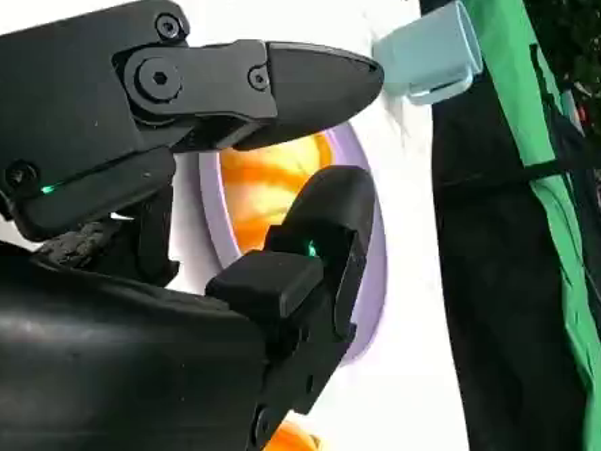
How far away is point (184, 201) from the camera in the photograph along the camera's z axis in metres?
0.269

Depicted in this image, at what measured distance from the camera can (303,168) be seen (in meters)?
0.313

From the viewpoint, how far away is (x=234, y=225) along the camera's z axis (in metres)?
0.272

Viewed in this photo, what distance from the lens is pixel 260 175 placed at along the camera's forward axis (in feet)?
0.944

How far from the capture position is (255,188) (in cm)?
28.4

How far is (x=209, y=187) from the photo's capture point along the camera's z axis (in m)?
0.256

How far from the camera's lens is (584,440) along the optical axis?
0.754 m

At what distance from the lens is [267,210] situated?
0.282 metres
